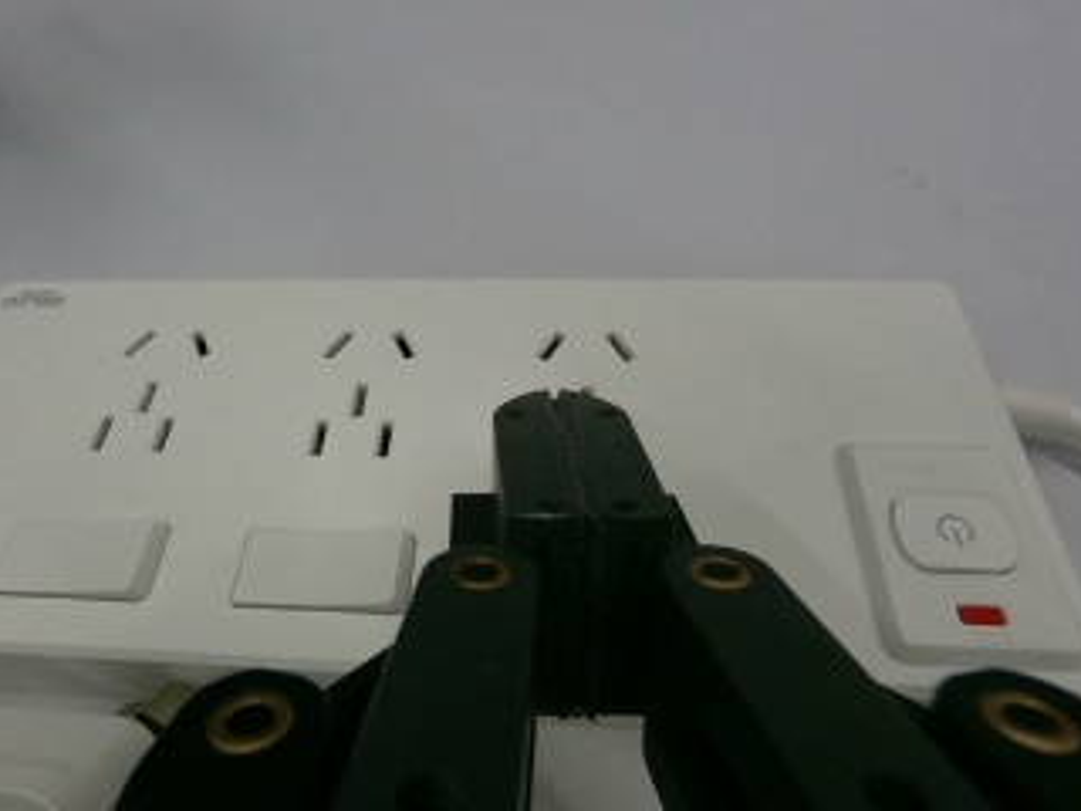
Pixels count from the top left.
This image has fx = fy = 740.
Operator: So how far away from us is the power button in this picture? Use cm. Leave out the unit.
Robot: 11.5
